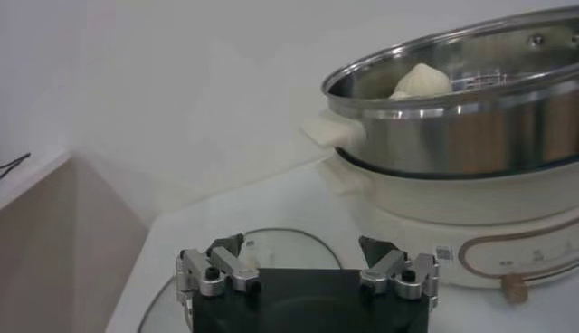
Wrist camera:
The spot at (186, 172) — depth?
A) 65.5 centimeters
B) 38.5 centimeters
A
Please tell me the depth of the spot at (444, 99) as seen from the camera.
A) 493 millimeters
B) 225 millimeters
B
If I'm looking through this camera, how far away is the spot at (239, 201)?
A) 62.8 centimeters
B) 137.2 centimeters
A
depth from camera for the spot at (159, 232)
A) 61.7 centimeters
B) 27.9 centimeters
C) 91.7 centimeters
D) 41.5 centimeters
A
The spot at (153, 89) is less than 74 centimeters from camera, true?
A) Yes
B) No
A
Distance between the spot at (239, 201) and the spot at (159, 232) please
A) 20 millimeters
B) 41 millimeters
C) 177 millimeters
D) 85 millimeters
C
